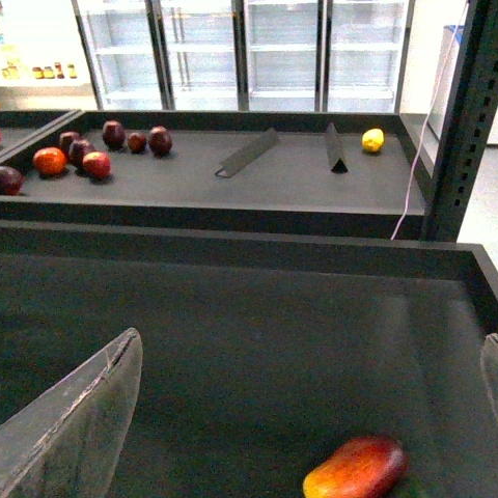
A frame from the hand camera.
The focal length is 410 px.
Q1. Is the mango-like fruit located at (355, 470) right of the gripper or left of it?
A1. right

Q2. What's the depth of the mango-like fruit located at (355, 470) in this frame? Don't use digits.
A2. forty-four centimetres

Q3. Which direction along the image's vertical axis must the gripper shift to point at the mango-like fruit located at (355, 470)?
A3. down

